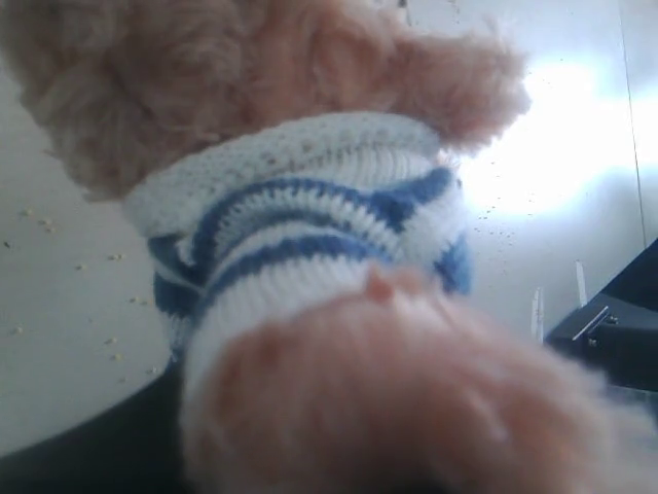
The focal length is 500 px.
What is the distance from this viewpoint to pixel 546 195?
522 millimetres

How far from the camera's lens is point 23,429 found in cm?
18.2

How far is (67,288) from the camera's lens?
0.640ft

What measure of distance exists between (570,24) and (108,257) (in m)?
0.595

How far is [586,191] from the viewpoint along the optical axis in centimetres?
60.8

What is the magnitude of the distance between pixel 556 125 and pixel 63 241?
515mm

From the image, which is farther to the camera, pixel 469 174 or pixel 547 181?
pixel 547 181

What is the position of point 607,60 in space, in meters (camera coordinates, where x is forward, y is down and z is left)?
(0.694, -0.222, -0.380)

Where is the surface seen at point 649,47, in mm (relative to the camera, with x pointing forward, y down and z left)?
(860, -296, -543)

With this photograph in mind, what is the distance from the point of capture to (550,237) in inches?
20.62

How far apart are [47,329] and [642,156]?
0.848 meters

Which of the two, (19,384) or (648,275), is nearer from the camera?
(19,384)

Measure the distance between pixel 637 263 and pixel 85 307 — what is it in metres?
0.765

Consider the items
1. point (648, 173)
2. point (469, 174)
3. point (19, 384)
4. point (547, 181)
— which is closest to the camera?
point (19, 384)

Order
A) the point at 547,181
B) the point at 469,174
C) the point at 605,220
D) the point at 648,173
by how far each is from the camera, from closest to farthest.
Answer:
the point at 469,174 < the point at 547,181 < the point at 605,220 < the point at 648,173

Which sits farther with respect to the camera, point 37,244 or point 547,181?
point 547,181

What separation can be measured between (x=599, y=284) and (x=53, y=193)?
613 mm

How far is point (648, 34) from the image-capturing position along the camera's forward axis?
0.860m

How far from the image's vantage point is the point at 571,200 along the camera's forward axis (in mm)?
570

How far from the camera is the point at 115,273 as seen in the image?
208 mm

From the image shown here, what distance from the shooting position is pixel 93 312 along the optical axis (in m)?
0.201

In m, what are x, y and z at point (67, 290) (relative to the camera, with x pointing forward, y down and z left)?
(0.195, 0.025, 0.099)
